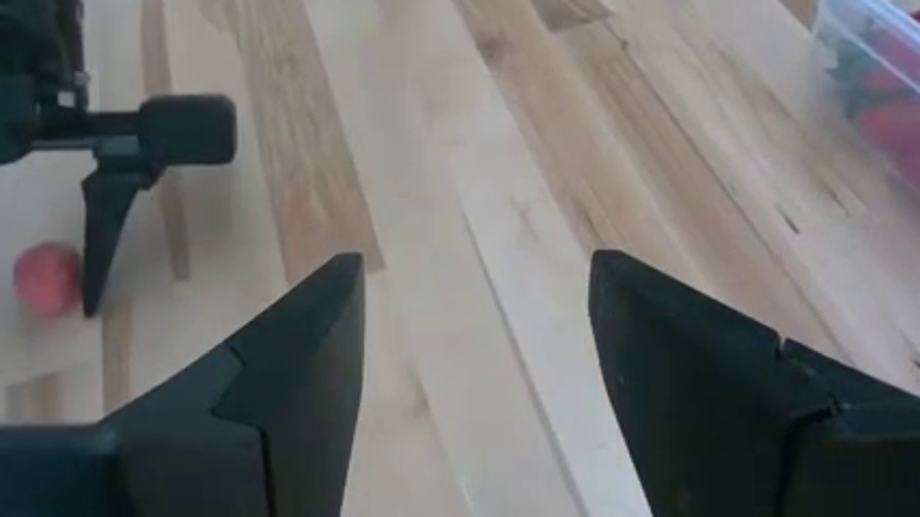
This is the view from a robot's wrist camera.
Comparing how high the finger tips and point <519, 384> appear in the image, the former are higher.
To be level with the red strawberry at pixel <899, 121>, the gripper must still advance 19.6 centimetres.
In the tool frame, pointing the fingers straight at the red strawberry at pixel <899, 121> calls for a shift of 20.3 centimetres right and 3.7 centimetres down.
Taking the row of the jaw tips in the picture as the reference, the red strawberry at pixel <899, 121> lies above it.
